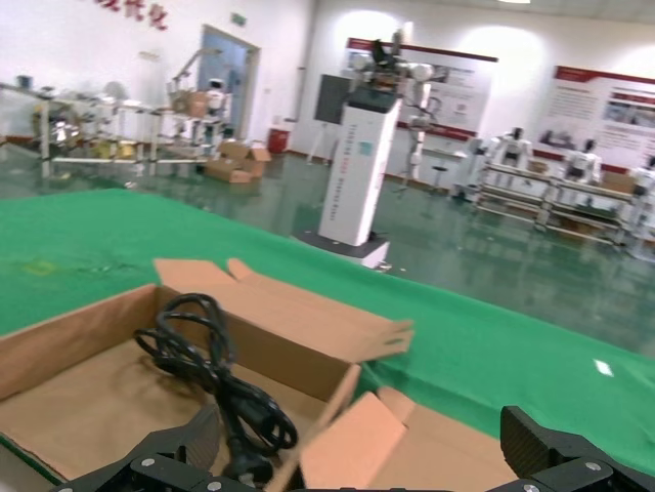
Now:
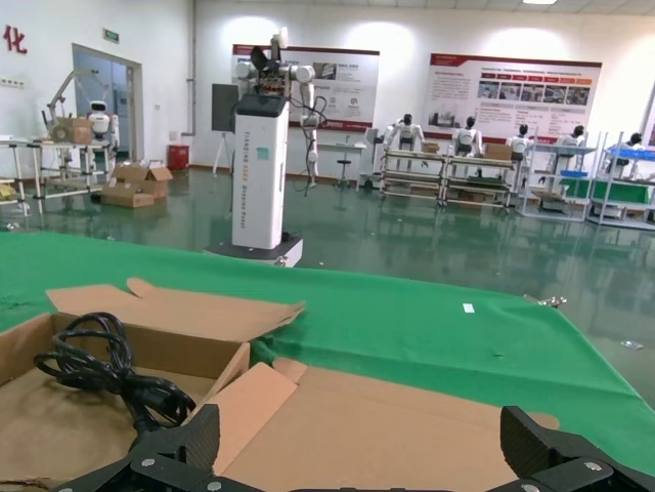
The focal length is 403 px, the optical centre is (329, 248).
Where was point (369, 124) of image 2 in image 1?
[474, 133]
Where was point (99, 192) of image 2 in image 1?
[203, 163]
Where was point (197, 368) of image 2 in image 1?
[293, 378]
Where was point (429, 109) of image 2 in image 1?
[543, 125]
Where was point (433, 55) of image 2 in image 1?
[558, 68]
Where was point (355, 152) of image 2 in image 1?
[453, 160]
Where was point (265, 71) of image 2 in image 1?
[382, 65]
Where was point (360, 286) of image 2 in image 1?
[470, 313]
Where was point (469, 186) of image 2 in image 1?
[575, 214]
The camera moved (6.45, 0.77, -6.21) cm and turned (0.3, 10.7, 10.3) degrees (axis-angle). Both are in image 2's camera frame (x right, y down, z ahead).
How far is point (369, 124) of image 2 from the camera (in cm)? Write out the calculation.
Match in image 1: (474, 133)
Lens distortion: small
With the camera's turn undone = (474, 133) rotated by (-0.3, -10.7, -10.3) degrees = (372, 124)
Shift in x = 372 − 369 = 3 px, too small to triangulate
Depth ≈ 660.4 cm
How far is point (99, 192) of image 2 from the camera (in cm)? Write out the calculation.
Match in image 1: (203, 163)
Lens distortion: small
With the camera's turn undone = (203, 163) rotated by (-0.3, -10.7, -10.3) degrees = (100, 191)
Shift in x = 100 − 99 = 1 px, too small to triangulate
Depth ≈ 473.7 cm
